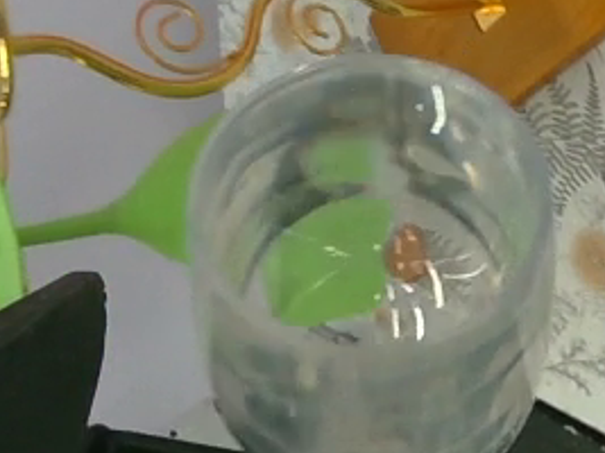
Measured from the camera, the spot at pixel (123, 272) is 95.5 cm away.
Measured from the camera, the spot at pixel (189, 161) is 37.4 cm away.
Measured from the camera, the spot at pixel (565, 155) is 53.8 cm away.
